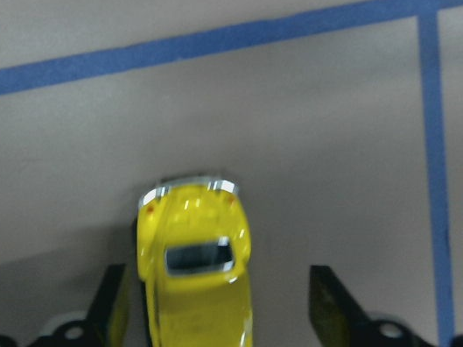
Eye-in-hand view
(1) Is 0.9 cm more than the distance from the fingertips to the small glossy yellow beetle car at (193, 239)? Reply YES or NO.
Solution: NO
